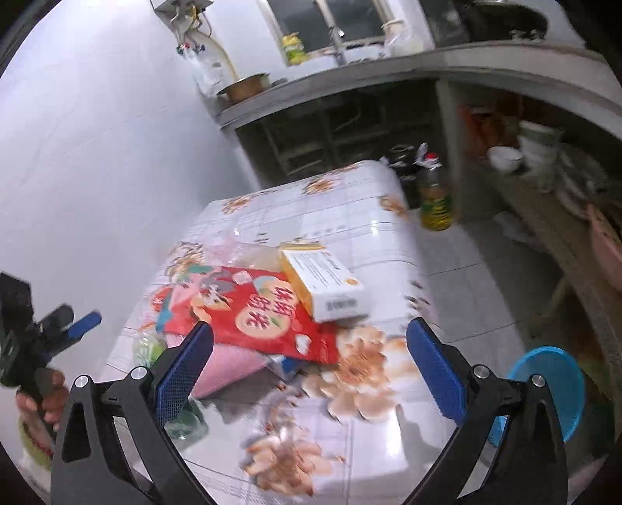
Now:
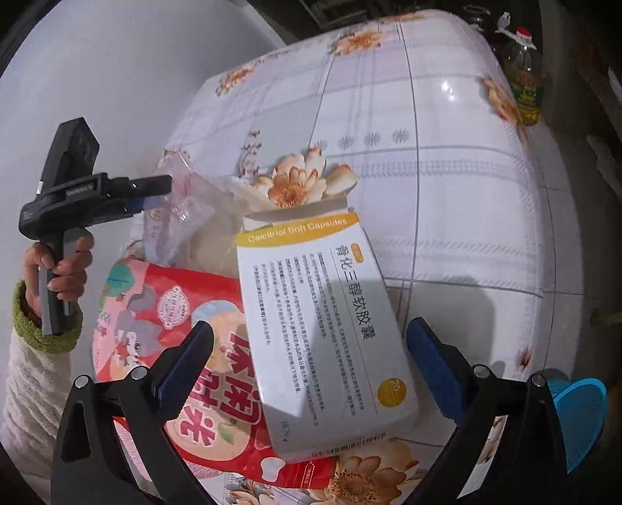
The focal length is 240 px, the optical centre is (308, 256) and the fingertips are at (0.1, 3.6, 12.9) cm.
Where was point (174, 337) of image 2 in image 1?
[244, 287]
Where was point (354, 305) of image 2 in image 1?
[331, 264]
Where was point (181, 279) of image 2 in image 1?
[245, 269]
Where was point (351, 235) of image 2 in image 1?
[325, 250]
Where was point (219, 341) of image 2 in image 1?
[269, 289]
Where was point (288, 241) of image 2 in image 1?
[303, 249]
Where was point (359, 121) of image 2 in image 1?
[322, 224]
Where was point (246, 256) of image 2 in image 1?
[288, 252]
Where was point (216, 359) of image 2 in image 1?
[268, 295]
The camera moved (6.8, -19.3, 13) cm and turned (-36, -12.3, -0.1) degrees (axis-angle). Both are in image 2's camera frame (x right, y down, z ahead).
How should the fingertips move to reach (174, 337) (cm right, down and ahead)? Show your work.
In image 1: (244, 287)
Lens distortion: significant, but it mostly cancels in the depth
With the camera's turn undone = (244, 287) rotated by (36, 12.3, 0.1) degrees = (294, 126)
Shift in y = 126 - 337 = -211 px
Pixels from centre = 126 - 256 = -130 px
Depth = (focal length * move down - pixels from centre * move ahead) / shift = (240 * (-19.3) - (-130) * 13) / (-211) = (-4632 - (-1690)) / (-211) = -2942 / (-211) = 13.9 cm
Right of the camera ≈ -9.1 cm
Down from the camera ≈ 5.5 cm
Offset = (right, down, depth) - fingertips = (-9.1, 5.5, 13.9) - (0.1, 3.6, 12.9) = (-9.2, 1.9, 1.0) cm
Would the fingertips close on that exact spot? no
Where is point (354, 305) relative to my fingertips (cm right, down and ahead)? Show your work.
In image 1: (331, 264)
Lens distortion: small
With the camera's turn undone = (331, 264) rotated by (36, 12.3, 0.1) degrees = (398, 89)
Shift in y = 89 - 305 = -216 px
Pixels from centre = 89 - 256 = -167 px
Depth = (focal length * move down - pixels from centre * move ahead) / shift = (240 * (-19.3) - (-167) * 13) / (-216) = (-4632 - (-2171)) / (-216) = -2461 / (-216) = 11.4 cm
Right of the camera = (x - centre x) * depth / focal length = (354 - 308) * 11.4 / 240 = 2.2 cm
Down from the camera = (y - centre y) * depth / focal length = (305 - 256) * 11.4 / 240 = 2.3 cm
Offset = (right, down, depth) - fingertips = (2.2, 2.3, 11.4) - (0.1, 3.6, 12.9) = (2.1, -1.3, -1.5) cm
Would the fingertips close on that exact spot? maybe
